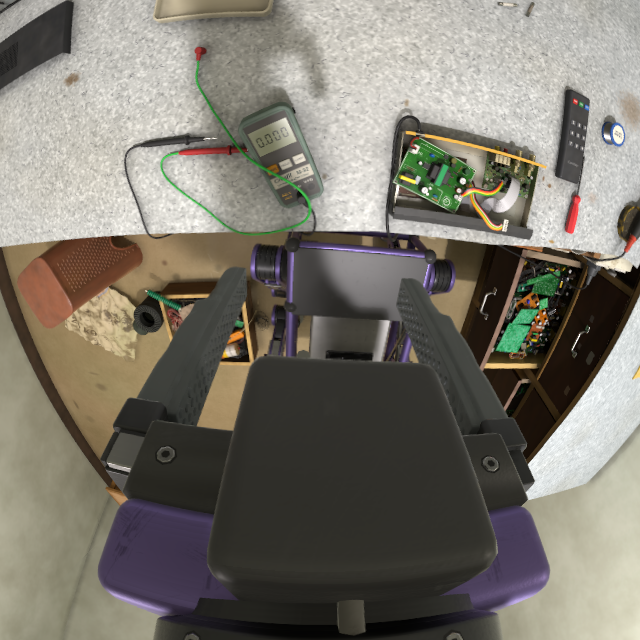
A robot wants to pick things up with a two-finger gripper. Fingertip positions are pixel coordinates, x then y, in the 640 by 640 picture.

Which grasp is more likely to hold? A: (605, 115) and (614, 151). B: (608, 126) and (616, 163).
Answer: A

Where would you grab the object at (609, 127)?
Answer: [[609, 115], [610, 150]]

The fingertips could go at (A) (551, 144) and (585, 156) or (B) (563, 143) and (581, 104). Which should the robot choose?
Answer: A

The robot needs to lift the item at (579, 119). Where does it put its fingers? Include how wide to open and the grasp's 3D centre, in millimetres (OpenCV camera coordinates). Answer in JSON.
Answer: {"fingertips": [[552, 121], [589, 134]], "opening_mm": 87, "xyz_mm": [389, -297, 322]}

